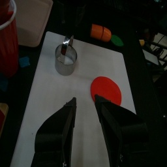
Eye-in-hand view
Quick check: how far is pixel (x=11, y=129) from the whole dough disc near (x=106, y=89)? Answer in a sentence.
It's about 23.2 cm.
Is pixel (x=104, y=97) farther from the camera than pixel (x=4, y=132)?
yes
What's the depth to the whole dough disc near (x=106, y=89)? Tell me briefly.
About 29.0 cm.
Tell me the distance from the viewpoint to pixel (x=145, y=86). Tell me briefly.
Depth: 34.9 cm.
